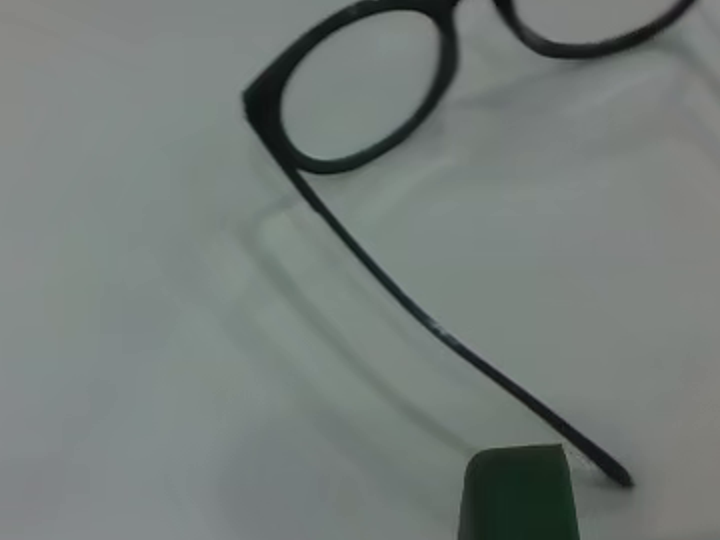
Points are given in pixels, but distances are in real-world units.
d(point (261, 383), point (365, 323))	34 millimetres
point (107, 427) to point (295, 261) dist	74 millimetres
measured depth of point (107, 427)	340 millimetres
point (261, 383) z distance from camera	337 millimetres
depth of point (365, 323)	341 millimetres
